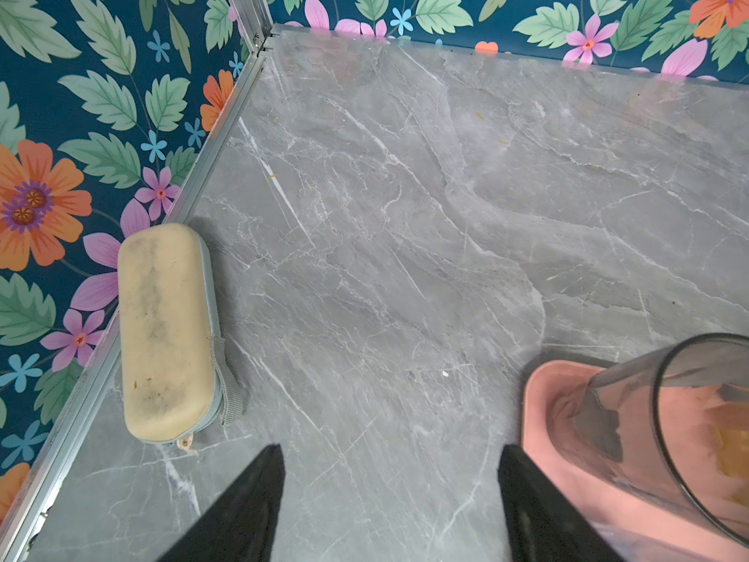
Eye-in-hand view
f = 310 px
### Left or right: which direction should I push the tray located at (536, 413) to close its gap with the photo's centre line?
Left

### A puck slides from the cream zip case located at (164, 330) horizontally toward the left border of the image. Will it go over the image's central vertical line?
No

